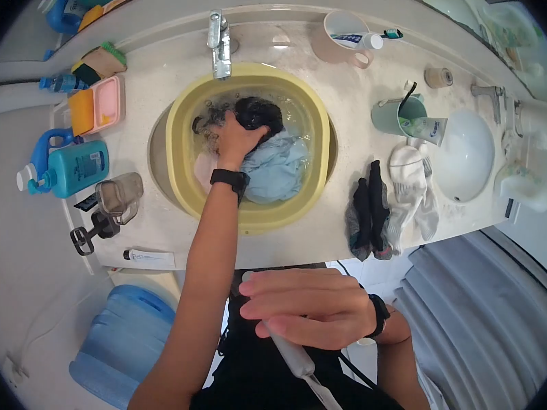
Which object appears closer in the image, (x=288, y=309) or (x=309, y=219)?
(x=288, y=309)

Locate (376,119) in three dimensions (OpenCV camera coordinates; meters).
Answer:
(0.219, -0.183, 0.384)

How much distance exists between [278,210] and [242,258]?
148mm

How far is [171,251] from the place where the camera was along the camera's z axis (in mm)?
483

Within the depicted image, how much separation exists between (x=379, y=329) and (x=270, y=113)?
442 mm

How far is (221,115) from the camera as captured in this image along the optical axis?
1.387 feet

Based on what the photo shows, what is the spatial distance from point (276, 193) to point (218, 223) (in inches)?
7.17

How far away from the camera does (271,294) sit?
5.52 inches

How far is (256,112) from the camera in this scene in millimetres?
422

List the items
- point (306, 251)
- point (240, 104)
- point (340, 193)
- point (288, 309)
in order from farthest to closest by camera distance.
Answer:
point (306, 251) > point (340, 193) > point (240, 104) > point (288, 309)

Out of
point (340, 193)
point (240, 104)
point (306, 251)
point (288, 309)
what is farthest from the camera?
point (306, 251)

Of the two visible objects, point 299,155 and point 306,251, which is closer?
point 299,155

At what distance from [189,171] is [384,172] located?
46.1 cm

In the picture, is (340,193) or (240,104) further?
(340,193)

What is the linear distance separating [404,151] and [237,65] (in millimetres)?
408

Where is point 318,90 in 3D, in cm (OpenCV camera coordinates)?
(9.1, -23.3, 37.6)

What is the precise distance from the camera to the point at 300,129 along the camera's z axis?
0.447m

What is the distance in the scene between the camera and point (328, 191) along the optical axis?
0.457m

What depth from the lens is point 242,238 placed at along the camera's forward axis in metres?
0.477

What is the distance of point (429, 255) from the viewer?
123.3 centimetres

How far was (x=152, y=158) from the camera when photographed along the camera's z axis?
17.35 inches

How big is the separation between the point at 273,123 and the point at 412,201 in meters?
0.363

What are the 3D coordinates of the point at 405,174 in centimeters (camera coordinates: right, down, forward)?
(29.9, -7.1, 40.3)
